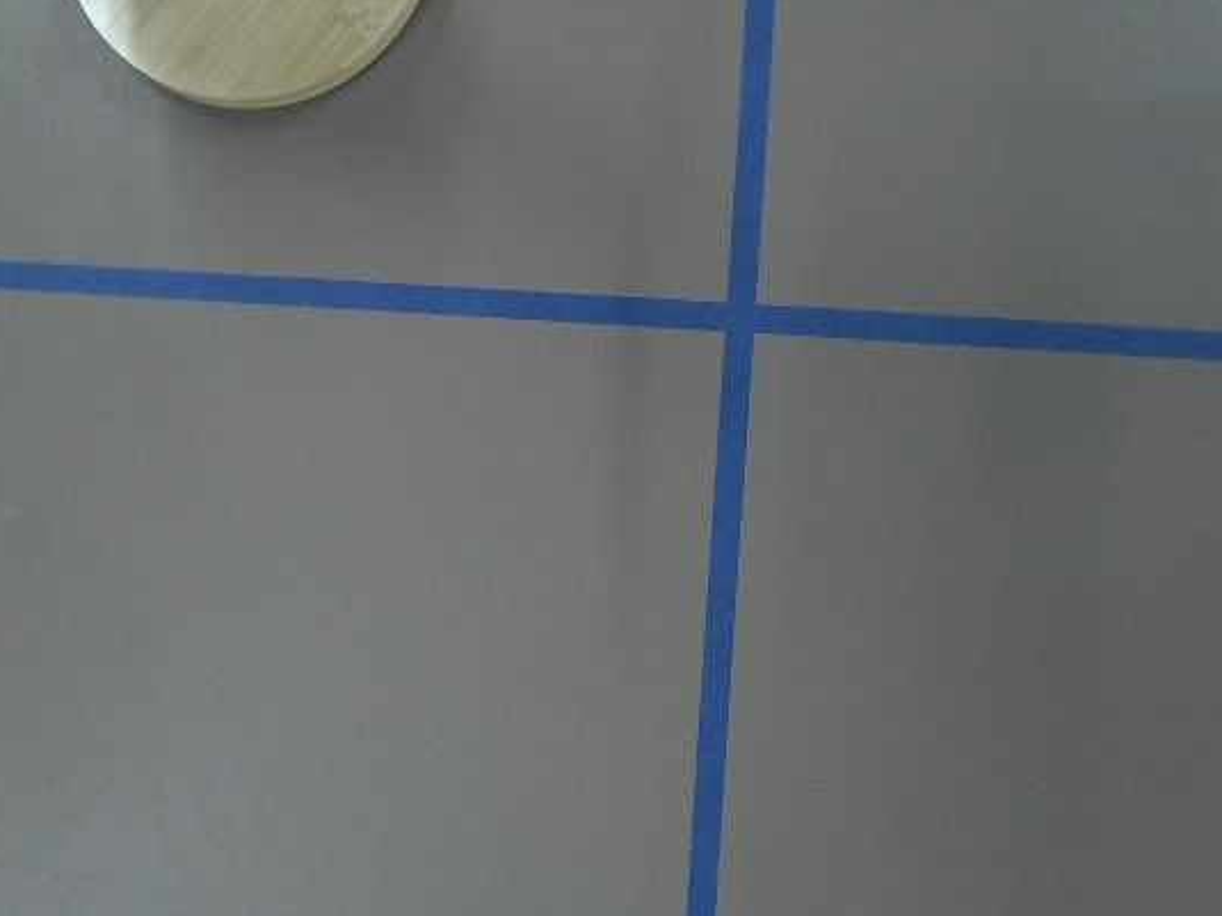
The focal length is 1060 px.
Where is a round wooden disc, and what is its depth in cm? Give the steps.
Position in the image: (254, 23)
Opposite edges: (99, 31), (400, 31)
Apparent size = 400 - 99 = 301 px
True size ≈ 10.2 cm
Distance from the camera = focal length * true size / apparent size = 1060 * 10.2 / 301 = 35.9 cm
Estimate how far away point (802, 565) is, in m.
0.361
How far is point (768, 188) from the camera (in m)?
0.361
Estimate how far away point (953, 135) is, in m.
0.359
